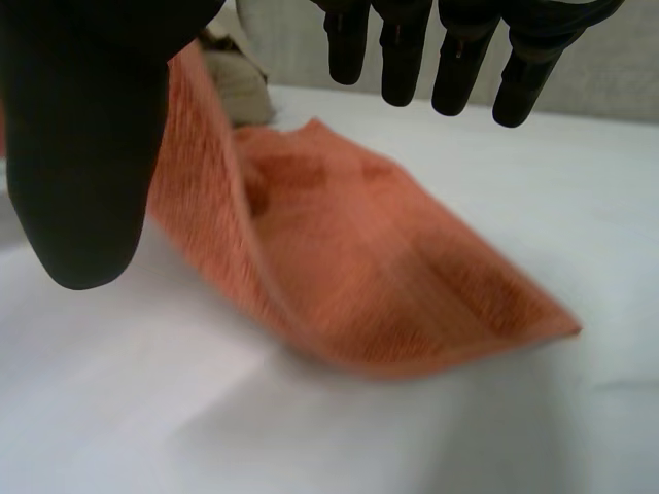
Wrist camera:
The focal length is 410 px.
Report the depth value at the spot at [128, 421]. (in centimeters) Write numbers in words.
fifteen centimetres
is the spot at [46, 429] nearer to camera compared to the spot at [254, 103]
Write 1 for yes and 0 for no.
1
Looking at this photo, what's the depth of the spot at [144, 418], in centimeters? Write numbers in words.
fifteen centimetres
